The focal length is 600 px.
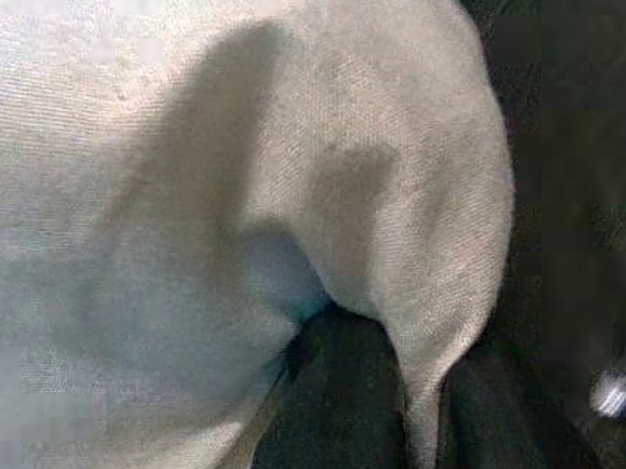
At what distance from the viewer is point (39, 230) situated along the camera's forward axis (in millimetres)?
65

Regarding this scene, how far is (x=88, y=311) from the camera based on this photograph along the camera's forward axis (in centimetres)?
7.1

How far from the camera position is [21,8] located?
0.068 m

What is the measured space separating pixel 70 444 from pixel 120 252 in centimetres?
3.2

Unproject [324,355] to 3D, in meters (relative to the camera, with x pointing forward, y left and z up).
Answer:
(0.070, -0.001, -0.014)

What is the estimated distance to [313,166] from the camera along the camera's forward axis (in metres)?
0.066

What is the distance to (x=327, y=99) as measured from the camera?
0.216 ft

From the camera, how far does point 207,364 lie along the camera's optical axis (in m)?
0.079

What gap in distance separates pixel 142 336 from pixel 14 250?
0.056ft

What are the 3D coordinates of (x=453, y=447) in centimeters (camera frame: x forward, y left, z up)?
(6.5, -1.6, -2.4)

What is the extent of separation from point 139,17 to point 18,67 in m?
0.013

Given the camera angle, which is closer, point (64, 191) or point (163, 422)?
point (64, 191)

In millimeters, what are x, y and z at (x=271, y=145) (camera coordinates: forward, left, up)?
(67, 4, 10)

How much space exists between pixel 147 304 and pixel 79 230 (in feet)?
0.038

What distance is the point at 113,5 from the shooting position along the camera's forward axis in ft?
0.224

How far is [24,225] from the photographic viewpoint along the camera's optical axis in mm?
65

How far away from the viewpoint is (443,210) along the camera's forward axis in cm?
7.0
